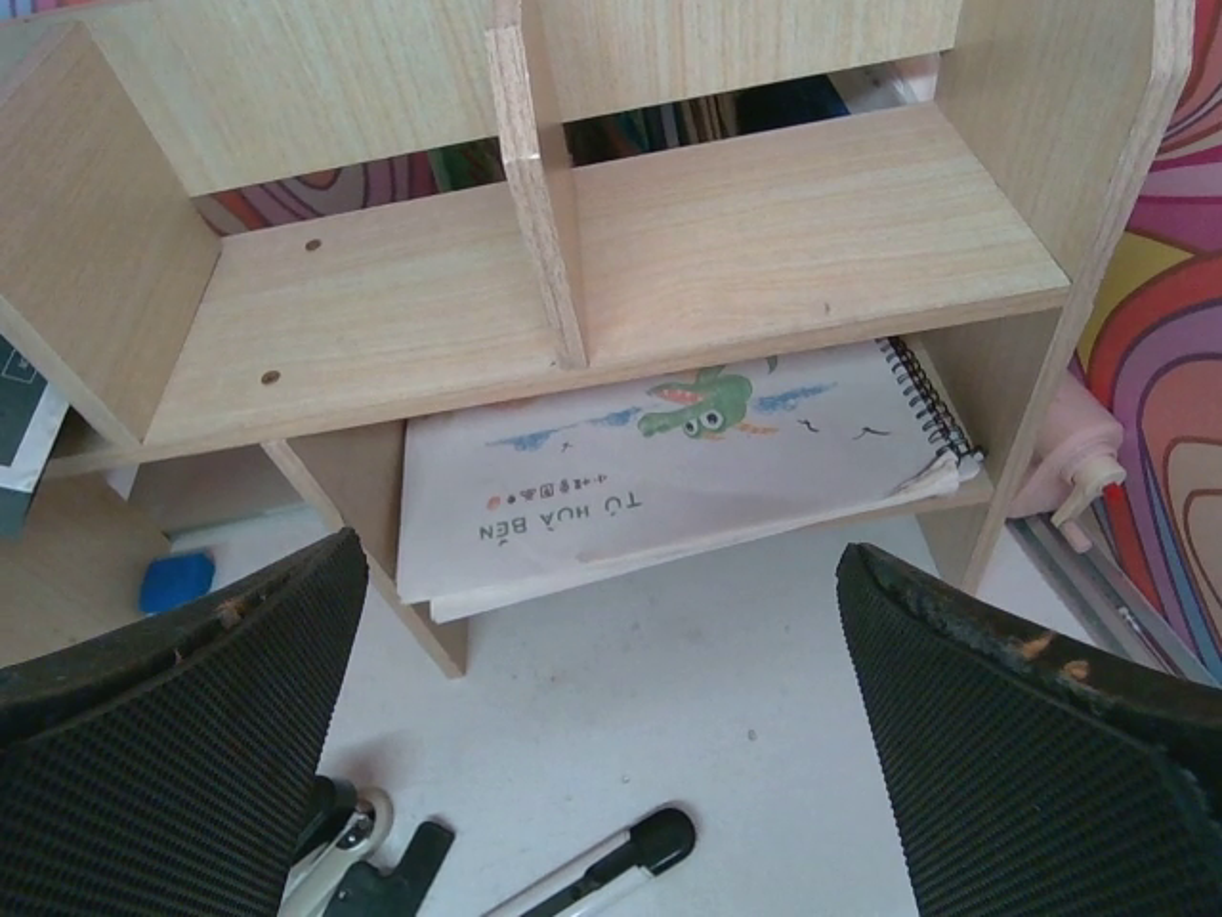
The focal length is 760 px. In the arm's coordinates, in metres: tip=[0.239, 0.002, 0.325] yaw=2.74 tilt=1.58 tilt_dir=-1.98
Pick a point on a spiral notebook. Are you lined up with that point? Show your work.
Spiral notebook: pixel (545, 495)
Where the gripper would land, going straight down: (709, 892)
Offset right in the image ≈ -0.064 m
Offset up in the image ≈ 0.160 m
Image right, in the arm's axes = (cos(yaw), sin(yaw)) = (cos(2.74), sin(2.74)) = (-0.920, 0.391)
Image up, in the arm's axes = (-sin(yaw), cos(yaw)) = (-0.391, -0.920)
Move = offset right × image right + offset up × image up = -0.064 × (-0.920, 0.391) + 0.160 × (-0.391, -0.920) = (-0.004, -0.172) m
Goal = tip + move = (0.239, 0.002) + (-0.004, -0.172) = (0.235, -0.170) m
Length of the move = √((-0.004)² + (-0.172)²) = 0.172 m
Lined up (within 0.02 m)? 0.172 ≥ 0.02, so no
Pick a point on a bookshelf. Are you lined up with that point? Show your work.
Bookshelf: pixel (957, 220)
Where the gripper would land, going straight down: (709, 892)
Offset right in the image ≈ 0.133 m
Offset up in the image ≈ 0.192 m
Image right, in the arm's axes = (cos(yaw), sin(yaw)) = (cos(2.74), sin(2.74)) = (-0.920, 0.391)
Image up, in the arm's axes = (-sin(yaw), cos(yaw)) = (-0.391, -0.920)
Move = offset right × image right + offset up × image up = 0.133 × (-0.920, 0.391) + 0.192 × (-0.391, -0.920) = (-0.197, -0.125) m
Goal = tip + move = (0.239, 0.002) + (-0.197, -0.125) = (0.042, -0.123) m
Length of the move = √((-0.197)² + (-0.125)²) = 0.233 m
Lined up (within 0.02 m)? 0.233 ≥ 0.02, so no
